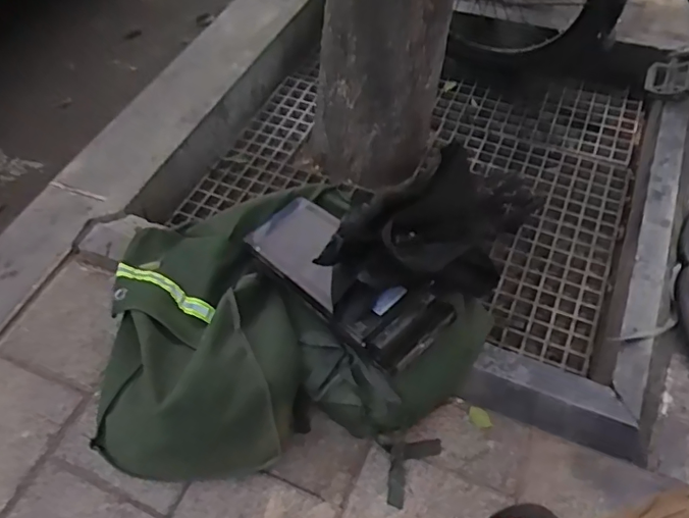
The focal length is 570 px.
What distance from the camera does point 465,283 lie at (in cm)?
88.7

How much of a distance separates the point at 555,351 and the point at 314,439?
19.37 inches

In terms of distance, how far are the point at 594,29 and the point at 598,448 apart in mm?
909

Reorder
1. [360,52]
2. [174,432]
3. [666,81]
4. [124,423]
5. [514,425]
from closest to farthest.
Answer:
[174,432]
[124,423]
[514,425]
[360,52]
[666,81]

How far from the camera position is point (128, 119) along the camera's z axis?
4.206 ft

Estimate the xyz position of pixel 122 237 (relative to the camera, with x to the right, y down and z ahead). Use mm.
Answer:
(-464, -46, 1185)

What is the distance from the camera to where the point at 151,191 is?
123.7 centimetres

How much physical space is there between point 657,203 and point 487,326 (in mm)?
481

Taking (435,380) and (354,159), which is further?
(354,159)

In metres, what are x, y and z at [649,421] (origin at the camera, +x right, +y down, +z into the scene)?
(0.512, 0.272, 0.948)

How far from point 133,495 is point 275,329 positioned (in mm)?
350

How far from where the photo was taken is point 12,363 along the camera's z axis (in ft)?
3.58

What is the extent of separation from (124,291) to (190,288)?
0.361 ft

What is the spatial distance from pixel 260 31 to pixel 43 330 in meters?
0.95

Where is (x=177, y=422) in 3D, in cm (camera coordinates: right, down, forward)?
(-22.9, 22.5, 77.7)

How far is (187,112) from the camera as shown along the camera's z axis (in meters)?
1.40

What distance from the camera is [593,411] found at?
3.046 ft

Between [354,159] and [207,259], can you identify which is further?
[354,159]

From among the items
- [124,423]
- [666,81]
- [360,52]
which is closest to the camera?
[124,423]

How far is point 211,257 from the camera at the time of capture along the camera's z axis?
1034 mm

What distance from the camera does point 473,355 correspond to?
96.7cm

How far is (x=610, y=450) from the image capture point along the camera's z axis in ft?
3.02

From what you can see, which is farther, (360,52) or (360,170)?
(360,170)
